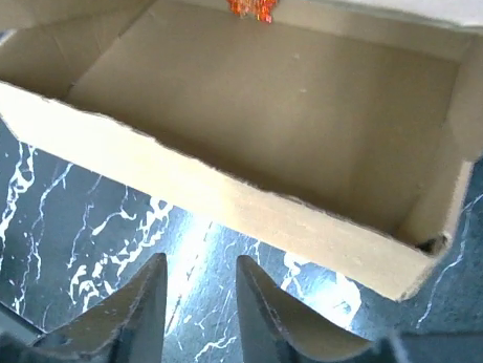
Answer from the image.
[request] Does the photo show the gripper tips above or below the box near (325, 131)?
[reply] below
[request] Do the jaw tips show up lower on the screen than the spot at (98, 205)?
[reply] yes
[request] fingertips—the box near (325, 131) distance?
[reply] 14.7 centimeters
